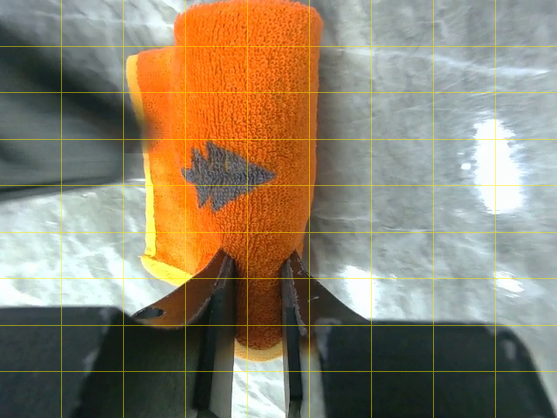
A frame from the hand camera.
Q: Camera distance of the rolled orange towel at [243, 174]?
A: approximately 11.9 cm
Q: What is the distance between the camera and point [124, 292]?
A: approximately 21.2 cm
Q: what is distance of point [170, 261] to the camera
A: approximately 18.2 cm
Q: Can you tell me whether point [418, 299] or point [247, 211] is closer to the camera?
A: point [247, 211]
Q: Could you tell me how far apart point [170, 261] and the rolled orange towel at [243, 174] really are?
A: approximately 8.7 cm
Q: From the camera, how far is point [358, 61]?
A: approximately 13.8 cm
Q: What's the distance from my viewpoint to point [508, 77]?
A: approximately 12.5 cm
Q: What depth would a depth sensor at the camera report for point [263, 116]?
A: approximately 11.4 cm
